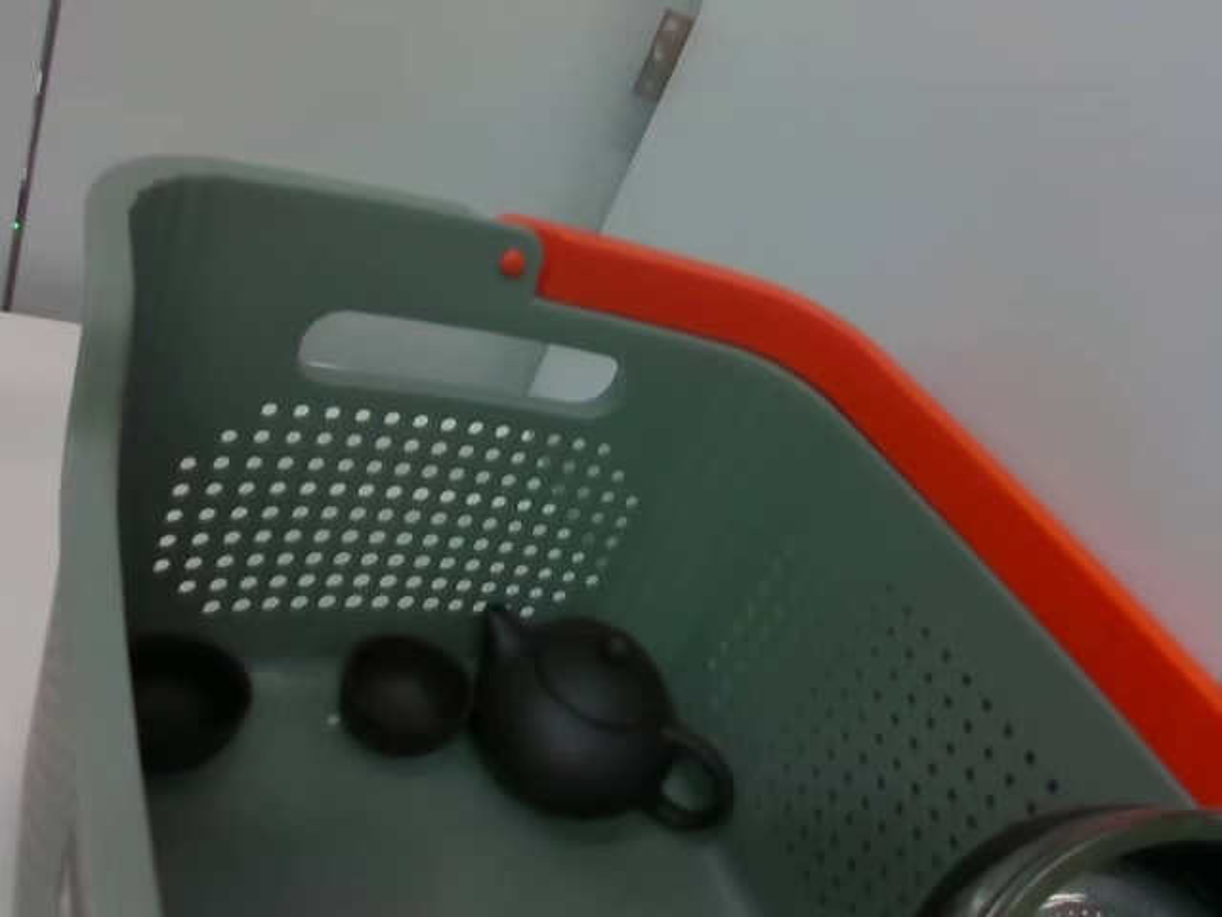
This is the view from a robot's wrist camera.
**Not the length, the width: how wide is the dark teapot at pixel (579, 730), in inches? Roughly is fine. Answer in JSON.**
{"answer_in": 3}

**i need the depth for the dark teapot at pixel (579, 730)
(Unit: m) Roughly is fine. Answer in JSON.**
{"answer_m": 0.40}

